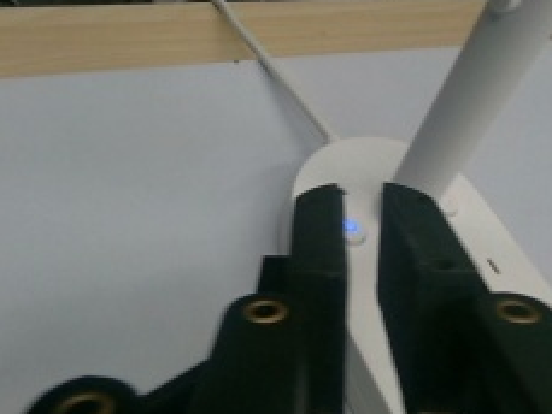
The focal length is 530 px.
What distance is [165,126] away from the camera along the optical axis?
282 mm

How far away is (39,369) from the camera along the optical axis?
200mm

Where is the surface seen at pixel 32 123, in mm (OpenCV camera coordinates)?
(-121, -42, 268)

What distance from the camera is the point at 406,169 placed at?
20.4cm

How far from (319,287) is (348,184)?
0.166 metres

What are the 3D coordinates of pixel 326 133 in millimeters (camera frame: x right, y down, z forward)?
(27, -39, 278)

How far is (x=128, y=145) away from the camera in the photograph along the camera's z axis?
270mm

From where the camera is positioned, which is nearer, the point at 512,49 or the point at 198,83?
the point at 512,49

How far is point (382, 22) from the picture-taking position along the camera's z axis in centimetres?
42.5

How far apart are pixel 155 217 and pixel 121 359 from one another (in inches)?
2.65

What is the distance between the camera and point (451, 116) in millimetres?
177

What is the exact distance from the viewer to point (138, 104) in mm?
288

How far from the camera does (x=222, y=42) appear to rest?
0.365 m

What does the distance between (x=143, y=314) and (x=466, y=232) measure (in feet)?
0.473

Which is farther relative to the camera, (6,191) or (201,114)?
(201,114)

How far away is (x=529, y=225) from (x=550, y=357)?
254 millimetres

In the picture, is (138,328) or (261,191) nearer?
(138,328)

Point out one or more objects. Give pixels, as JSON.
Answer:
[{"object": "small blue light", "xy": [350, 229]}]
